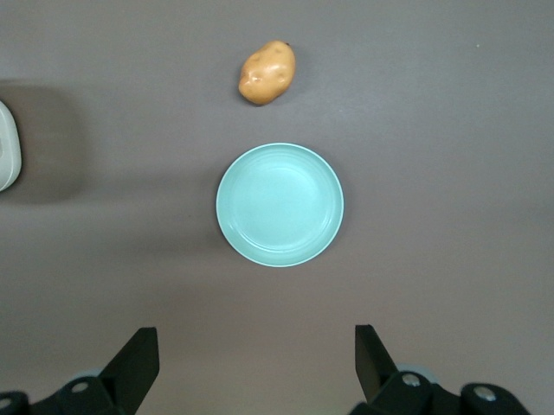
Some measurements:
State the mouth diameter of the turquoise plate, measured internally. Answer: 180 mm
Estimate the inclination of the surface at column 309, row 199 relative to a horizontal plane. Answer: 2°
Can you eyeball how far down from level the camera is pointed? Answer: 78°
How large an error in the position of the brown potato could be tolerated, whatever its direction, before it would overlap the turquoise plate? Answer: 58 mm
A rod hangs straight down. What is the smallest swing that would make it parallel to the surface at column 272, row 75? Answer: 79°
